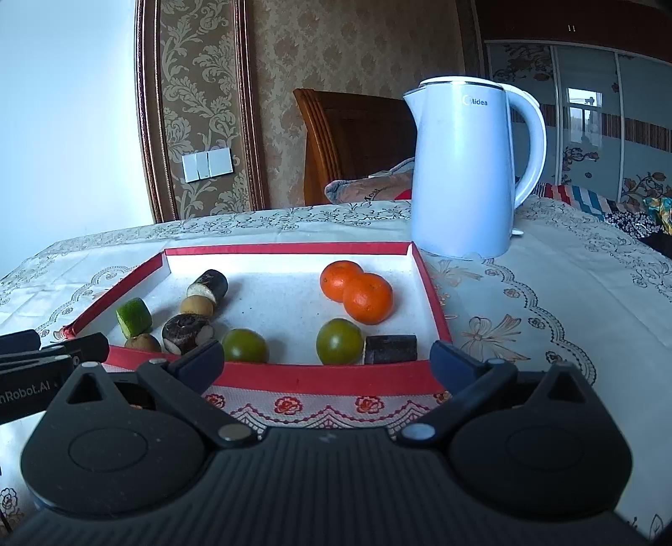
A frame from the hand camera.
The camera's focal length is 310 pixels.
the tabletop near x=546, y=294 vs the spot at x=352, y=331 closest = spot at x=352, y=331
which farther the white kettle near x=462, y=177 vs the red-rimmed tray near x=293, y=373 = white kettle
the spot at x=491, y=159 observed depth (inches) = 13
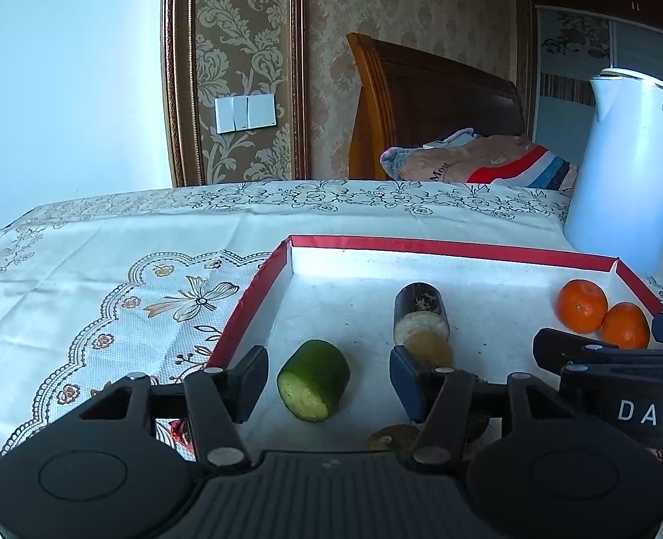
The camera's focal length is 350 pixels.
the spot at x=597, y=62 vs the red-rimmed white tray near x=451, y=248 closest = red-rimmed white tray near x=451, y=248
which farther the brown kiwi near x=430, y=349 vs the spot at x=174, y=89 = spot at x=174, y=89
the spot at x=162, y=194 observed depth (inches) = 21
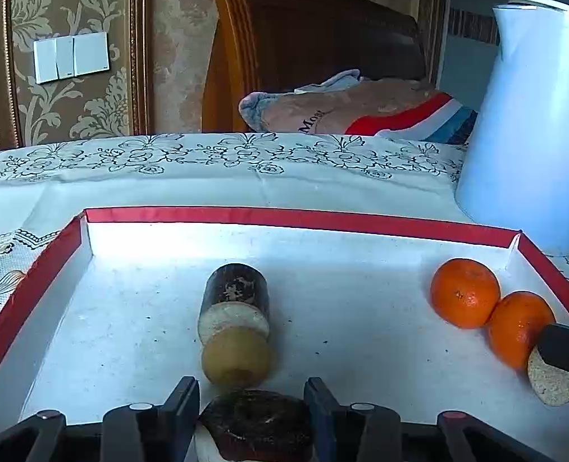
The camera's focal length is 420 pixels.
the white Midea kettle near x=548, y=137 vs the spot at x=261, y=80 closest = white Midea kettle near x=548, y=137
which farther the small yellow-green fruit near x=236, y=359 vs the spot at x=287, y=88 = spot at x=287, y=88
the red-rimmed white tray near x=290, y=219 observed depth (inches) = 11
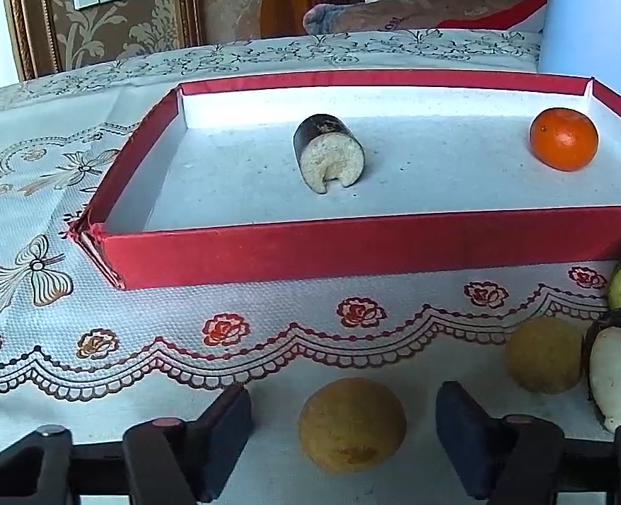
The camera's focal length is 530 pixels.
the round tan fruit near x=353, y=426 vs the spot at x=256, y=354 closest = round tan fruit near x=353, y=426
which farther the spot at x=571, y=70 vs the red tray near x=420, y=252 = spot at x=571, y=70
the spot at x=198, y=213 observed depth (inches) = 11
